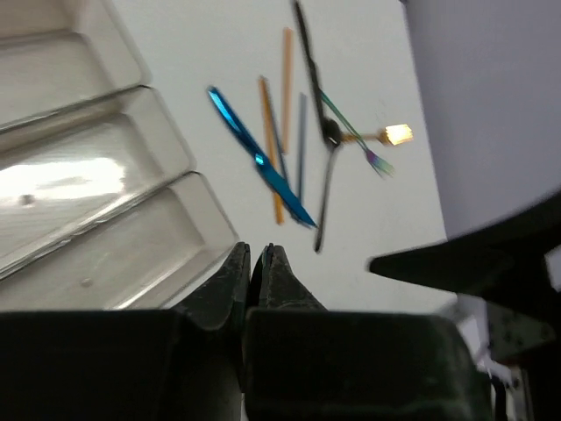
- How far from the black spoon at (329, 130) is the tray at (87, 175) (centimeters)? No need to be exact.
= 34
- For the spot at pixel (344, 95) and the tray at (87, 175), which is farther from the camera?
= spot at pixel (344, 95)
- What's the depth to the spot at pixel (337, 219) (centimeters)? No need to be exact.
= 51
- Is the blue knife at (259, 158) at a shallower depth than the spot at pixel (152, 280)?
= no
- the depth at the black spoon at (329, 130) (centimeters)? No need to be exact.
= 52
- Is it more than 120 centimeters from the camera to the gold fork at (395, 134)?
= no
